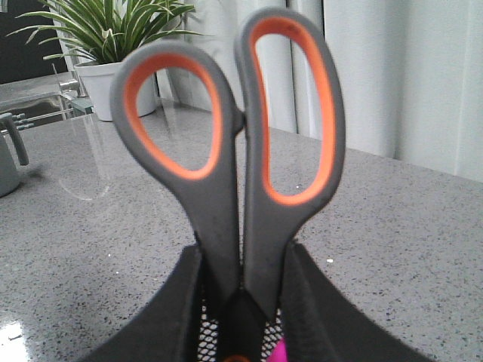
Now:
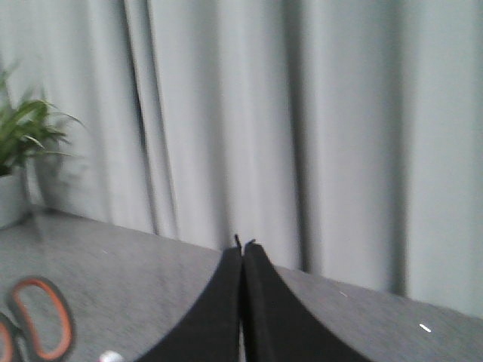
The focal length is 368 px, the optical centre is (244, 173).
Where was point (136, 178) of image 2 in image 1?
[276, 58]
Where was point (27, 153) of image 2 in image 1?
[158, 36]
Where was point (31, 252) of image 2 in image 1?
[163, 139]
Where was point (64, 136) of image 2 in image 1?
[194, 11]
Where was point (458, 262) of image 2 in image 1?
out of view
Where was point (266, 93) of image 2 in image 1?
out of view
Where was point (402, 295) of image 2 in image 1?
out of view
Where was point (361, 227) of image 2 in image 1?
out of view
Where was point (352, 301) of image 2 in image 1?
out of view
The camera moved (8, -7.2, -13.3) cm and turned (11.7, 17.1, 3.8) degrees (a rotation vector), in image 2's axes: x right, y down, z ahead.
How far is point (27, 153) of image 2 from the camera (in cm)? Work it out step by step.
Match in image 1: (158, 36)
Lens distortion: small
Corrected for the turn = (158, 36) rotated by (-11.7, -17.1, -3.8) degrees = (30, 116)
Disparity in y = 116 − 153 = -37 px
Pixels from centre = 116 − 173 = -57 px
Depth = (focal length × move down − pixels from centre × move ahead) ÷ disparity = (368 × (-7.2) − (-57) × (-13.3)) ÷ (-37) = (-2649.6 − 758.1) ÷ (-37) = -3407.7 ÷ (-37) = 92.1 cm
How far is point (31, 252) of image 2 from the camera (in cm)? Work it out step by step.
Match in image 1: (163, 139)
Lens distortion: small
Corrected for the turn = (163, 139) rotated by (-11.7, -17.1, -3.8) degrees = (35, 226)
Disparity in y = 226 − 252 = -26 px
Pixels from centre = 226 − 173 = 53 px
Depth = (focal length × move down − pixels from centre × move ahead) ÷ disparity = (368 × (-7.2) − 53 × (-13.3)) ÷ (-26) = (-2649.6 − (-704.9)) ÷ (-26) = -1944.7 ÷ (-26) = 74.8 cm
